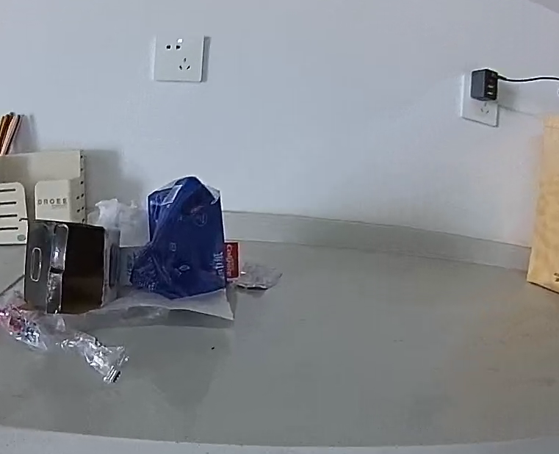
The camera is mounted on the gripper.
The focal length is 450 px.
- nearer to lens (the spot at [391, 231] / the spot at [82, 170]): The spot at [82, 170].
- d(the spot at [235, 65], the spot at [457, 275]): 543 mm.
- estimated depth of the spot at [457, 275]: 780 mm.
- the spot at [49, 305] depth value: 335 mm.
